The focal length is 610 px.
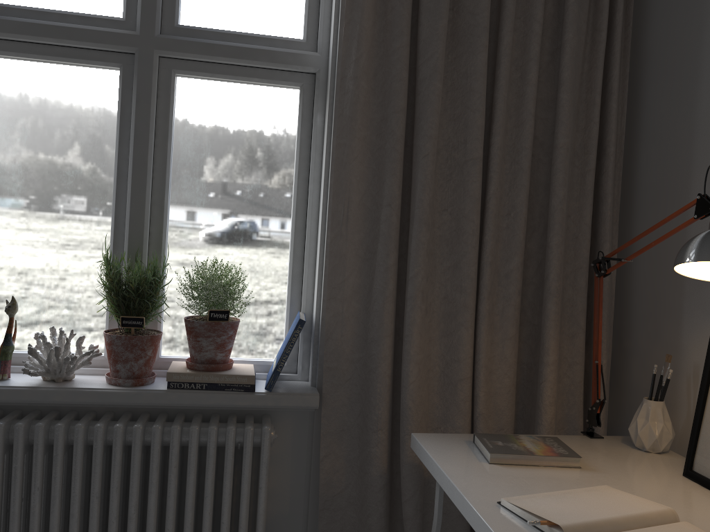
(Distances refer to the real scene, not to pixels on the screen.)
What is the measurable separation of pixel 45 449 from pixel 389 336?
36.7 inches

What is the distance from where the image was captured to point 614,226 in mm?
1780

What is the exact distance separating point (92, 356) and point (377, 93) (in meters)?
1.06

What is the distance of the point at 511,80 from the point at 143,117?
1058mm

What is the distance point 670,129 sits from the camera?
65.7 inches

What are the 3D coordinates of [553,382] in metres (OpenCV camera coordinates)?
(0.55, 0.33, 1.69)

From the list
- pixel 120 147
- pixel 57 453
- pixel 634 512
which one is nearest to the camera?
pixel 634 512

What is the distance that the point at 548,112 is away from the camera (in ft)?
5.93

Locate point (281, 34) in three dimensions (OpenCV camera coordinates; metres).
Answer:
(-0.22, -0.70, 1.86)

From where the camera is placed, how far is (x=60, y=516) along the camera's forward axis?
5.16 ft

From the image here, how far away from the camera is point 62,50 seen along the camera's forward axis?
1.74 meters

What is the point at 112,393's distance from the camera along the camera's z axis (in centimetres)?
161

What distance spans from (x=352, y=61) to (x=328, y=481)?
117 centimetres

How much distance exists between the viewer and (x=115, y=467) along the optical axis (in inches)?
62.2

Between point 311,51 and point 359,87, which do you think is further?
point 311,51

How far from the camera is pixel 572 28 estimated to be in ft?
5.65

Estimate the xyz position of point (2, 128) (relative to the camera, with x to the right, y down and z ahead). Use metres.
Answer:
(-1.00, -0.38, 1.74)

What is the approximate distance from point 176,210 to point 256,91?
434 mm

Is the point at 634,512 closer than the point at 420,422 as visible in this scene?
Yes

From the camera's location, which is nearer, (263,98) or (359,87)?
(359,87)

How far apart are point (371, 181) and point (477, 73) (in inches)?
16.4

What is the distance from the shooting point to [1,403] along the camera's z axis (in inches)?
63.8

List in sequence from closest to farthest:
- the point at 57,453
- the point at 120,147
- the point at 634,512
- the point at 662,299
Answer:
the point at 634,512 → the point at 57,453 → the point at 662,299 → the point at 120,147
